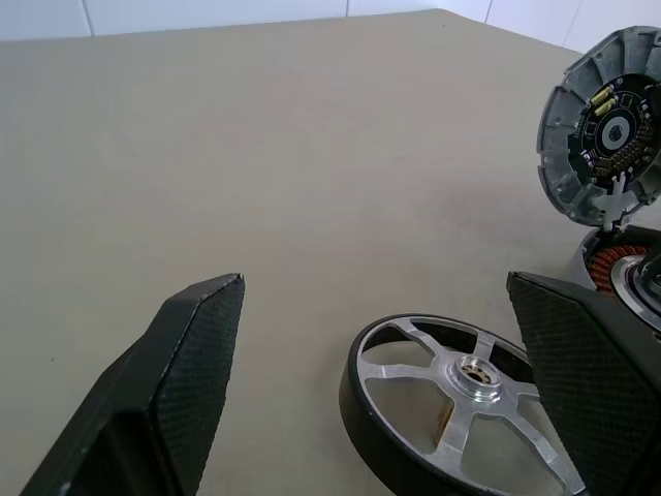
Question: Which object has the greater depth, the spot at pixel [467, 257] or the spot at pixel [209, 349]?
1. the spot at pixel [467, 257] 2. the spot at pixel [209, 349]
Answer: 1. the spot at pixel [467, 257]

Question: How far away does the spot at pixel [104, 26] sit from the point where this was shot?
1. 75.3 centimetres 2. 47.9 centimetres
Answer: 2. 47.9 centimetres

Question: What's the z-distance of the spot at pixel [166, 459] from the camera?
1. 10.2 centimetres 2. 6.1 centimetres
Answer: 2. 6.1 centimetres

Question: The spot at pixel [402, 281] is how far from the camera?
1. 39.4 centimetres 2. 19.7 centimetres 3. 78.8 centimetres 4. 157.5 centimetres
Answer: 2. 19.7 centimetres

Question: between the spot at pixel [358, 468] and the spot at pixel [436, 283] which is further from camera
1. the spot at pixel [436, 283] 2. the spot at pixel [358, 468]
Answer: 1. the spot at pixel [436, 283]

Question: For the log: distance between the spot at pixel [104, 26] and the spot at pixel [166, 459]?
1. 113.1 centimetres 2. 223.7 centimetres 3. 442.3 centimetres 4. 57.2 centimetres
Answer: 4. 57.2 centimetres

Question: If you measured straight from the spot at pixel [402, 281] to the spot at pixel [436, 283] with a ruler, what would you get?
Answer: 1.7 centimetres

